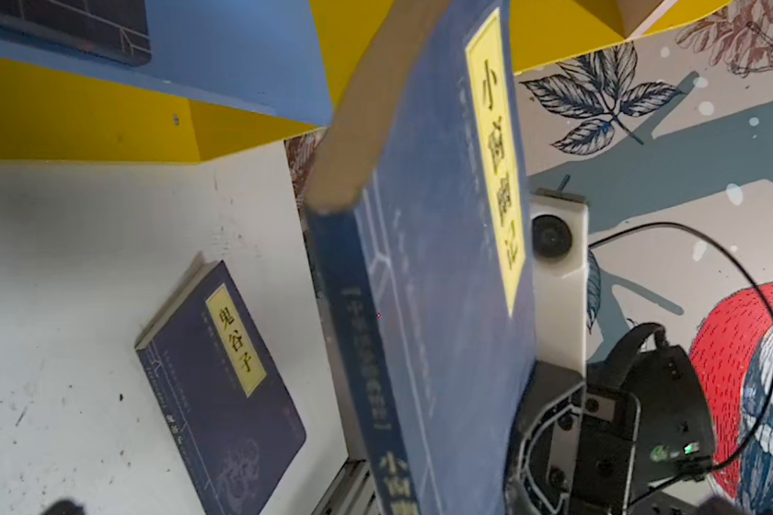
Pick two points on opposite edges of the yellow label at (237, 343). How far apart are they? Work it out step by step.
Physical size ≈ 9.1 cm
Opposite edges: (214, 292), (257, 387)
Apparent size = √((257 − 214)² + (387 − 292)²) = 104 px
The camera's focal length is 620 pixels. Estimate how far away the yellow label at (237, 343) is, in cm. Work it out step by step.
Distance = focal length × physical size ÷ apparent size = 620 × 9.1 ÷ 104 = 54.2 cm
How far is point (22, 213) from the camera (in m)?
0.366
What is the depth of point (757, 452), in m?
0.752
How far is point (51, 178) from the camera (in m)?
0.396
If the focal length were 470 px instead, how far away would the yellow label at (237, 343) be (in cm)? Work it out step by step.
Distance = focal length × physical size ÷ apparent size = 470 × 9.1 ÷ 104 = 41.1 cm
